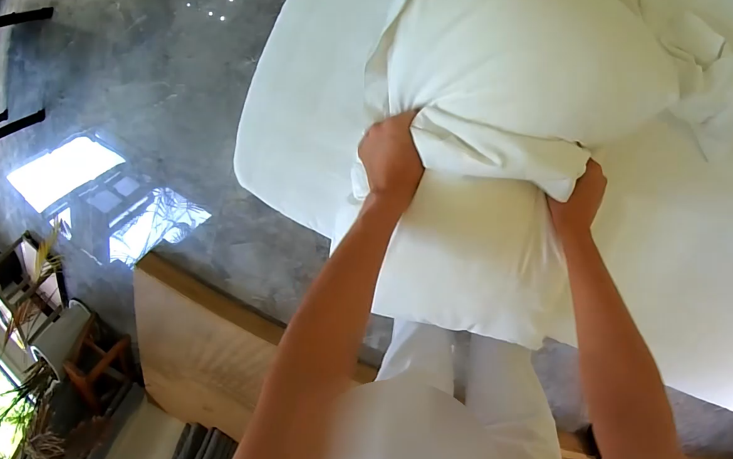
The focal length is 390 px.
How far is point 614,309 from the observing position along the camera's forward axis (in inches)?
14.00

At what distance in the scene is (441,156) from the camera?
45.3 centimetres

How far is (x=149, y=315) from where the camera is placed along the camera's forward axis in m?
1.68

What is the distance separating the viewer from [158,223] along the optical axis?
2925 millimetres

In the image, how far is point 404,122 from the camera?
18.84 inches

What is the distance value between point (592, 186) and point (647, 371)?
0.26 metres

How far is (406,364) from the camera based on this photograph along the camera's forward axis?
68.4 centimetres

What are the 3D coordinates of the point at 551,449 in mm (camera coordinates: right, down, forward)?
(292, 379, 518)

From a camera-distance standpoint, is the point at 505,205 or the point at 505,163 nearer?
the point at 505,163

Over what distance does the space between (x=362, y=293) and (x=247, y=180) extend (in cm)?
38.8

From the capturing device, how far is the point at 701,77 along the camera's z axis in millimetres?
374

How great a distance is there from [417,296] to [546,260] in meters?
0.20

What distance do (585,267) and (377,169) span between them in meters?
0.29

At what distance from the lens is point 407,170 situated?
47.8 centimetres

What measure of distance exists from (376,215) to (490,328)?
0.933 ft

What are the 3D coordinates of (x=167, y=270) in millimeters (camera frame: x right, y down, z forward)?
(-916, 172, 1565)

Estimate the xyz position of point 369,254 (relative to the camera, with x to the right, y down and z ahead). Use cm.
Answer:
(0.3, 2.8, 44.0)

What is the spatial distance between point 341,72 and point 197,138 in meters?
0.96

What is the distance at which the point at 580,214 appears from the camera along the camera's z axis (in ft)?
1.44
